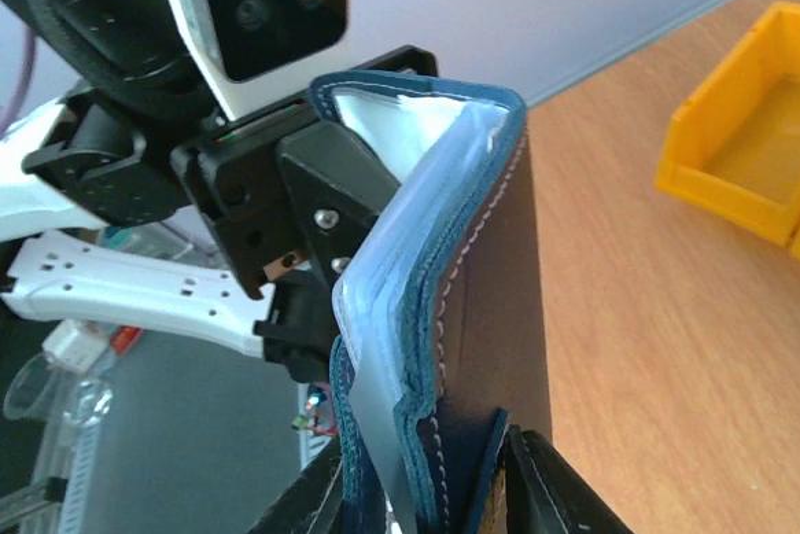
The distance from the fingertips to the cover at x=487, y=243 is 0.042 m.
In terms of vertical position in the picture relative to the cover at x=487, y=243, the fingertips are further down.
